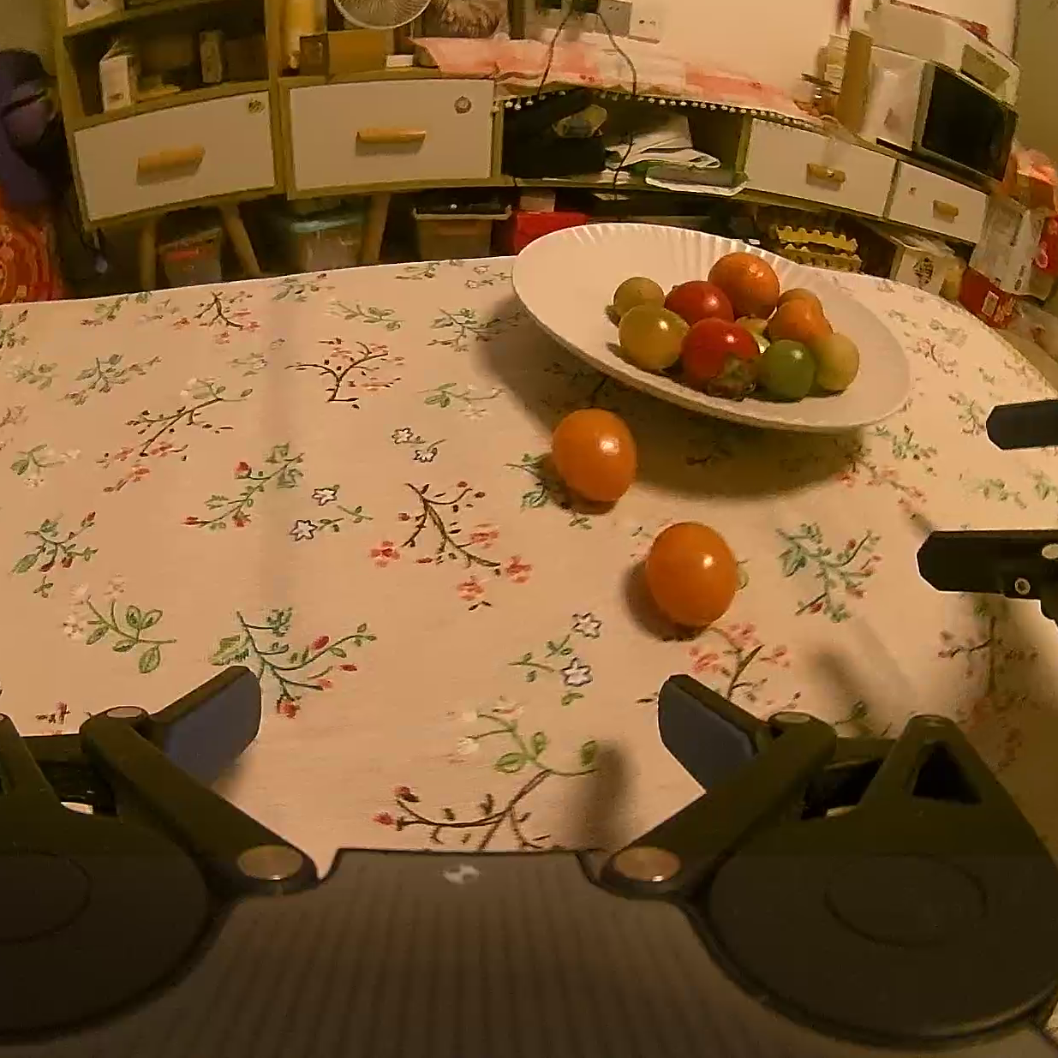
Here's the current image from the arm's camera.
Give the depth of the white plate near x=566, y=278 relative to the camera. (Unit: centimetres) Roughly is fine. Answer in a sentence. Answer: The depth is 32 centimeters.
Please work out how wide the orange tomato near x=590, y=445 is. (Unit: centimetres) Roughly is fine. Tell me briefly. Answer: About 3 centimeters.
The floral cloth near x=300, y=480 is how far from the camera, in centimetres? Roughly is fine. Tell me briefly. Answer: About 24 centimeters.
